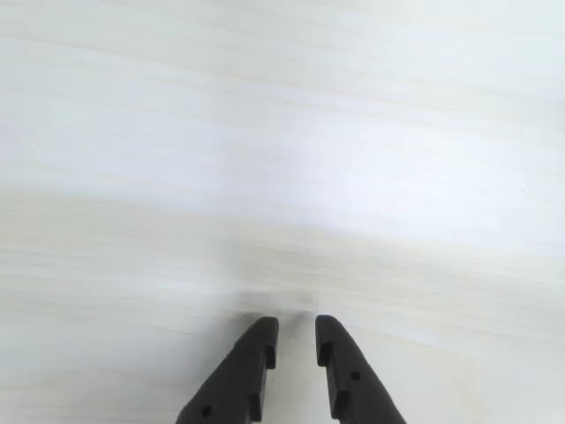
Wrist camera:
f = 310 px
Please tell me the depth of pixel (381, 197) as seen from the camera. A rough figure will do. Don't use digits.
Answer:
thirteen centimetres
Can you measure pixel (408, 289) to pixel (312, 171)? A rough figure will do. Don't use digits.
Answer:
seven centimetres
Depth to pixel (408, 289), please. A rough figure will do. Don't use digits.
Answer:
thirteen centimetres
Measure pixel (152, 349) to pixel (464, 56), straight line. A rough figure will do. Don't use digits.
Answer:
nineteen centimetres
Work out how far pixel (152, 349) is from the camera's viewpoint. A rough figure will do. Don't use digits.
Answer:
thirteen centimetres
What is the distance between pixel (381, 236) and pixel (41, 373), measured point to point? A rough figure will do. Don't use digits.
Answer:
sixteen centimetres
